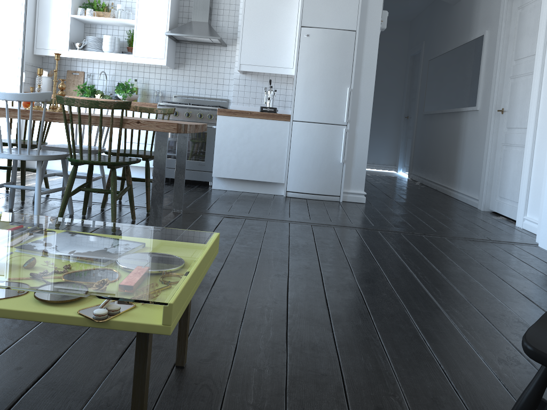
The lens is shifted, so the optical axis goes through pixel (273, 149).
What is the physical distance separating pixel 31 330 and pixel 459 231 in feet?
11.0

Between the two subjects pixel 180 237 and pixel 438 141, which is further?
pixel 438 141

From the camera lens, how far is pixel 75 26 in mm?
5621

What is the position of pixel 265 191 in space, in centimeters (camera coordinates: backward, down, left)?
(-511, 46, 9)

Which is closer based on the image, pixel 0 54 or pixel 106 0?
pixel 106 0

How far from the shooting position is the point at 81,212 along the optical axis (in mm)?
3418

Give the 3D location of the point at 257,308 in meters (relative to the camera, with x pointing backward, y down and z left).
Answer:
(-1.94, 0.66, 0.07)

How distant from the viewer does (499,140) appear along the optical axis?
5.18 metres

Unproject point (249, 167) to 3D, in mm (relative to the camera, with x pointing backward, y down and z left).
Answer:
(-5036, 203, 255)

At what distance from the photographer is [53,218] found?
16.0ft

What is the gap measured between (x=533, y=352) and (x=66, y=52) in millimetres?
5685

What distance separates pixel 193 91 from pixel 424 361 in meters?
4.74

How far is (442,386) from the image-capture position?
1.46 m

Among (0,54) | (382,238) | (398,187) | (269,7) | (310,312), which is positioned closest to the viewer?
(310,312)

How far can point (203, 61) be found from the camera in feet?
19.1

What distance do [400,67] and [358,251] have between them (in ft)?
24.3

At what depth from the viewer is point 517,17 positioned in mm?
5020

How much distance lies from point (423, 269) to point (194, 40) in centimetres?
406

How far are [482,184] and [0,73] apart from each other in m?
13.2

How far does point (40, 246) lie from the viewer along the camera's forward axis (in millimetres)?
6751

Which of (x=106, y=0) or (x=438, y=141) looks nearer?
(x=106, y=0)

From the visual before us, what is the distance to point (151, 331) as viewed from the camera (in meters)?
0.92

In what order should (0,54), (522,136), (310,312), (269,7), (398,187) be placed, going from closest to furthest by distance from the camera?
(310,312) < (522,136) < (269,7) < (398,187) < (0,54)
